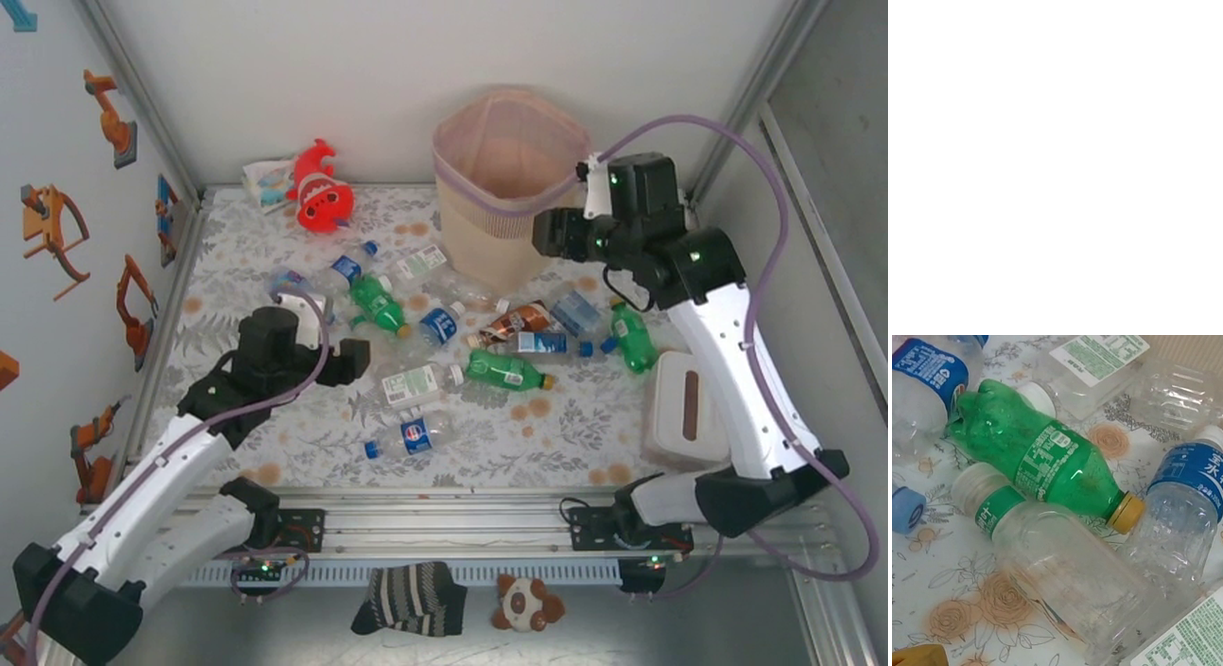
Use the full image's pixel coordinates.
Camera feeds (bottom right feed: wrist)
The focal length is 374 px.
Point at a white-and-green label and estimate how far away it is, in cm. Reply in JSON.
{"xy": [1202, 658], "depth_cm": 24.6}
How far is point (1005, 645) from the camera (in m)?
0.259
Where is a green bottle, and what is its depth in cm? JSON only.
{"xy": [1042, 451], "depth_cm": 26.5}
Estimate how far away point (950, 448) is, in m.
0.314
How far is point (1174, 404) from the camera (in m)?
0.340
